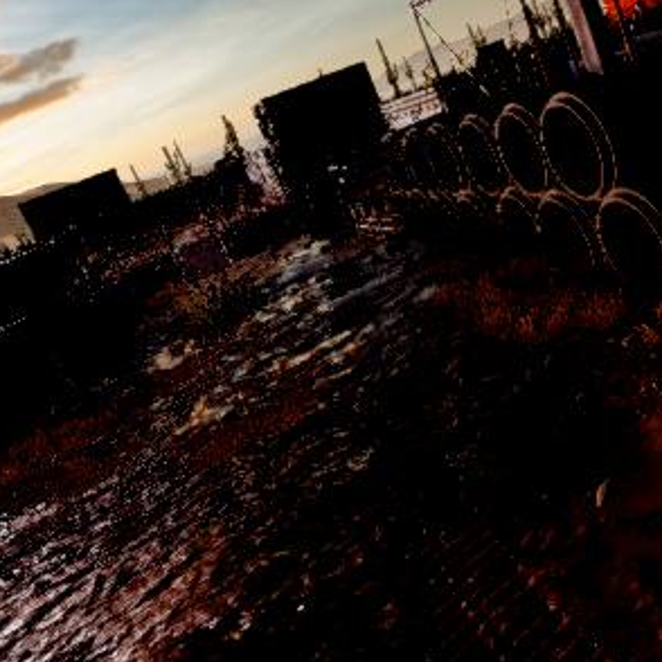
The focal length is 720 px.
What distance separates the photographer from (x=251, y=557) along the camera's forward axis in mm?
6068

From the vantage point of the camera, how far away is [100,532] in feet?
26.6

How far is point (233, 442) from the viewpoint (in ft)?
28.1

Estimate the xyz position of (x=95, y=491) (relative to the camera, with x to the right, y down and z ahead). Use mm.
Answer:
(-2610, 1773, 9368)

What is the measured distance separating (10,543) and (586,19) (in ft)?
41.6

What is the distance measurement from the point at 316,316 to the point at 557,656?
30.0ft

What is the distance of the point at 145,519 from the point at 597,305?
16.2 feet

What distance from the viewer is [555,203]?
328 inches

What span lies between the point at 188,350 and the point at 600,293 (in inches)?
362

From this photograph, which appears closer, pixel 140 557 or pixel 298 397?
pixel 140 557

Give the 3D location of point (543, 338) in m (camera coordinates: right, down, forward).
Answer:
(2.23, 0.06, 7.28)

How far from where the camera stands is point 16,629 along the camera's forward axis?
695 cm

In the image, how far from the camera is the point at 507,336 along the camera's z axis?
7.87 meters

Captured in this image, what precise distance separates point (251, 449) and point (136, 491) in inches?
53.7

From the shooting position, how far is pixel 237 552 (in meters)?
6.22

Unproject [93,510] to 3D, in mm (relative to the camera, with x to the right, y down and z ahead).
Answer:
(-2496, 1877, 8912)

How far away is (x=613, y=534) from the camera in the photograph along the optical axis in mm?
4484

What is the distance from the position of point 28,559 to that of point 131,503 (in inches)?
41.4

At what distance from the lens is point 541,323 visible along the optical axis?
7.47 metres
